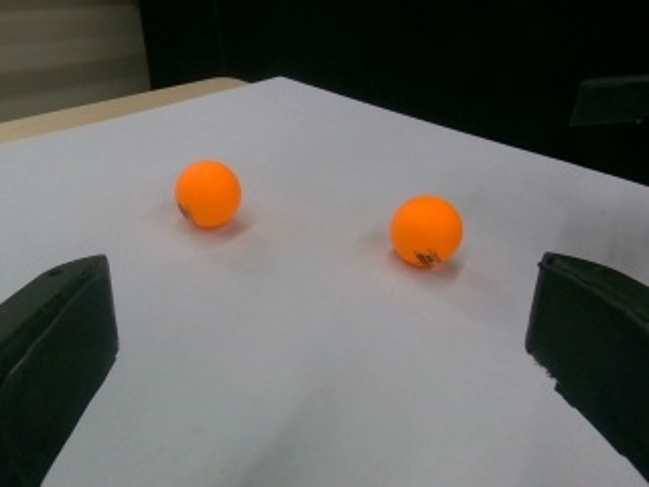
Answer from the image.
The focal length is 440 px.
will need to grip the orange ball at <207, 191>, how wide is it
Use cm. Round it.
Best guess: 4 centimeters.
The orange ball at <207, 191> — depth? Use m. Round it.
The depth is 0.25 meters.
